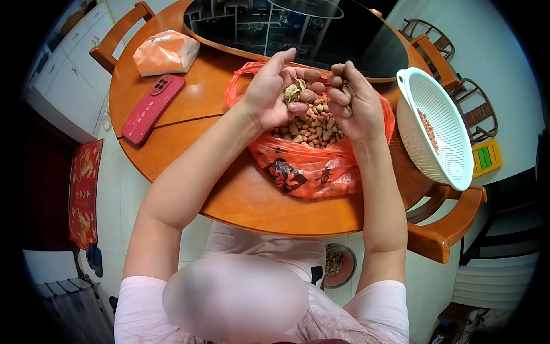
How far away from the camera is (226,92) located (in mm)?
251

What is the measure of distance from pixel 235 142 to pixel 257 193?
9.5 centimetres

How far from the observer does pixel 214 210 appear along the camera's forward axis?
0.26m

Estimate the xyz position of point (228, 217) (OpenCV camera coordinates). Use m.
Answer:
(-0.081, 0.067, 0.259)

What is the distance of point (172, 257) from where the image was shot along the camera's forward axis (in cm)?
19.1

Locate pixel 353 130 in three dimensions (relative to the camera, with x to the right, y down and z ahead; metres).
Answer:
(0.100, -0.061, 0.222)

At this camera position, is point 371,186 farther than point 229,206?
No

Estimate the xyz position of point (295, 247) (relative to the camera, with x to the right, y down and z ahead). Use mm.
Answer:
(45, 227, 514)

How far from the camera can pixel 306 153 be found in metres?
0.25

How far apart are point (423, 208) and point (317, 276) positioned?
15.04 inches

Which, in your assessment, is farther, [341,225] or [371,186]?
[341,225]

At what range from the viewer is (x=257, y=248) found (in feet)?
1.63

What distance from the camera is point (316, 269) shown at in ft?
1.51

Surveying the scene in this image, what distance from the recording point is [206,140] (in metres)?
0.20

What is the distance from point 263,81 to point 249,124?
2.21 inches

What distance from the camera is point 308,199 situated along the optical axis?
0.28 meters

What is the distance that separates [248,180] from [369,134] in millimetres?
194

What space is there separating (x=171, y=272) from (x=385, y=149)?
0.34 meters

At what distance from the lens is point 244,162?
0.923 feet

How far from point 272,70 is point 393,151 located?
0.31m
